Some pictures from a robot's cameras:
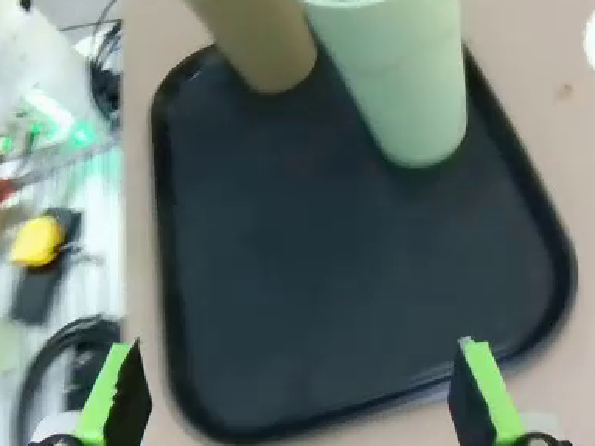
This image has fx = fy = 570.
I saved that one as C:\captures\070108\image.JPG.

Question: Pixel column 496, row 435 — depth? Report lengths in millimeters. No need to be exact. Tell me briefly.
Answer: Roughly 97 millimeters.

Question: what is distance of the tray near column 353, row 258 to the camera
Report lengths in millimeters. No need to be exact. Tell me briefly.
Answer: It's about 351 millimeters away.

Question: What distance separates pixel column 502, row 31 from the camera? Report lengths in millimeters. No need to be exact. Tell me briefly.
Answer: Pixel column 502, row 31 sits about 382 millimeters away.

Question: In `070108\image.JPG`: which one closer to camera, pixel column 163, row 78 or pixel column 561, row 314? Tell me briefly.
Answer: Pixel column 561, row 314, by the look of it.

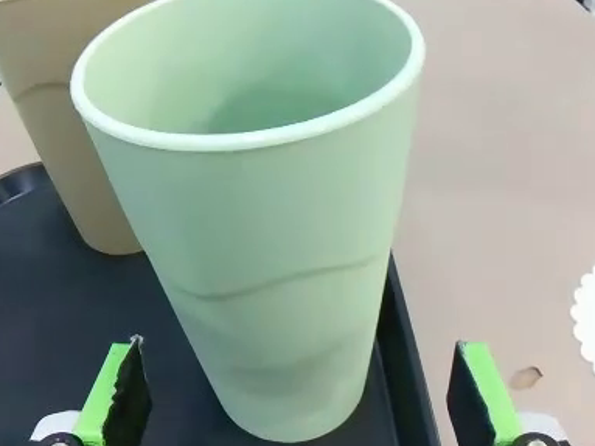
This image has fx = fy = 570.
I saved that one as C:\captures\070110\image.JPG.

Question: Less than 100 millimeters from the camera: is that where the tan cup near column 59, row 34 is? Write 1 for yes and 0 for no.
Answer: 0

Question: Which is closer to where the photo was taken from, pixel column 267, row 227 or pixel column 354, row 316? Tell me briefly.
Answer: Looks like pixel column 267, row 227.

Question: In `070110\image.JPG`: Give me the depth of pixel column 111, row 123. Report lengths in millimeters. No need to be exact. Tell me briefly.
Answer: About 103 millimeters from the camera.

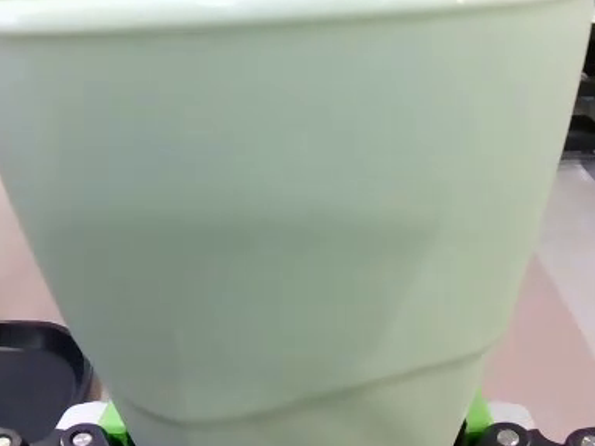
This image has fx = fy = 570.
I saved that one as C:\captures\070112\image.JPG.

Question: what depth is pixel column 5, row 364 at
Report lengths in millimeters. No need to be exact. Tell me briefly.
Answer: Somewhere near 327 millimeters.

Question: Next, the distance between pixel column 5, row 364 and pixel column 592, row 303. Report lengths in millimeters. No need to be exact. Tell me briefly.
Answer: They're about 1684 millimeters apart.

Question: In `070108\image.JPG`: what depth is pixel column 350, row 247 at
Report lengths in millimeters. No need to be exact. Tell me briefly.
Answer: Maybe 355 millimeters.

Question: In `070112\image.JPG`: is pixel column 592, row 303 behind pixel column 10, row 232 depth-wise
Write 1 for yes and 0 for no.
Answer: 1

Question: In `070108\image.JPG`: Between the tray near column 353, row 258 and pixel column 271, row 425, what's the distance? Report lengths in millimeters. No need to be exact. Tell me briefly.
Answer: My estimate is 114 millimeters.

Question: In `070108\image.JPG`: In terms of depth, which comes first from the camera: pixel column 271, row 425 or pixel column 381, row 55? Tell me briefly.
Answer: Pixel column 381, row 55, by the look of it.

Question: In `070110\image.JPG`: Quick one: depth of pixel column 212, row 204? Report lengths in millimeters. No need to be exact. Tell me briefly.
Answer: It's 107 millimeters away.

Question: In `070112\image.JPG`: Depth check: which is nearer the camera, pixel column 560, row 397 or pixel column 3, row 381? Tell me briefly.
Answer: It looks like pixel column 560, row 397 is nearer.

